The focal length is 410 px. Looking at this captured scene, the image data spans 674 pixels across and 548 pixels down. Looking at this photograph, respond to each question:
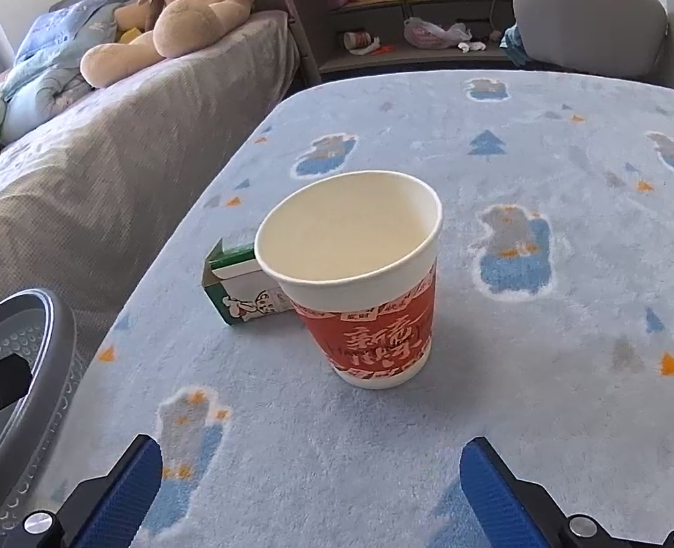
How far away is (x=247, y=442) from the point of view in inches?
7.07

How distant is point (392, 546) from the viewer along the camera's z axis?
5.15 inches

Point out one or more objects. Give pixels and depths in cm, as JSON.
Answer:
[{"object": "green carton", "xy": [238, 287], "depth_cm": 22.2}, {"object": "paper cup", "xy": [362, 297], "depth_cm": 13.6}, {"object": "blue fleece-covered table", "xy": [611, 351], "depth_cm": 16.8}]

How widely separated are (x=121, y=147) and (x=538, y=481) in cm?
86.6

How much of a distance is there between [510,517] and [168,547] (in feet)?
0.503

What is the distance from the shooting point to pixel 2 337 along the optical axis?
0.328 metres

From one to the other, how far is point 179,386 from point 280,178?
0.215m

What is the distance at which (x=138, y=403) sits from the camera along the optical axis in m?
0.212

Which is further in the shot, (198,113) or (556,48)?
(198,113)

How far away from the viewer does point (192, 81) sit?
36.58 inches

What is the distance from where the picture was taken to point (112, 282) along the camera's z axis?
71.1 centimetres

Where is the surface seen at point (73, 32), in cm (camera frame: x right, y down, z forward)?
(-108.6, -109.4, 125.5)

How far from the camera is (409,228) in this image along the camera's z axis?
0.167 meters

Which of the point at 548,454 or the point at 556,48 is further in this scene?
the point at 556,48

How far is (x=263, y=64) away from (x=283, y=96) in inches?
6.09

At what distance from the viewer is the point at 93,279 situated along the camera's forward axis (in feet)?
2.186

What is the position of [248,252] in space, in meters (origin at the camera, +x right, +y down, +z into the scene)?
(-0.045, -0.011, 0.208)

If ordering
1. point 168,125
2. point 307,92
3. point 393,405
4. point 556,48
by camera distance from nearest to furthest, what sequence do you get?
point 393,405, point 307,92, point 556,48, point 168,125
